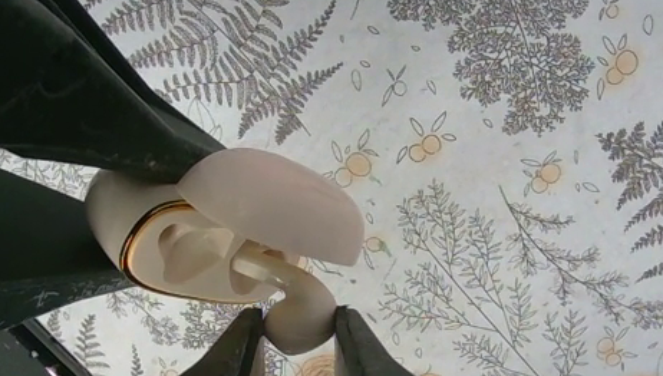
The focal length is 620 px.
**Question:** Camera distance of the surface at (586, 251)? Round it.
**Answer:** About 32 centimetres.

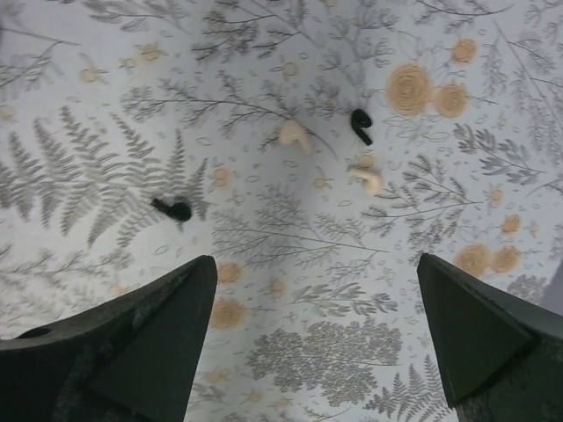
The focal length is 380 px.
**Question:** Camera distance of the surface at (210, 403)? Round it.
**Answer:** About 36 centimetres.

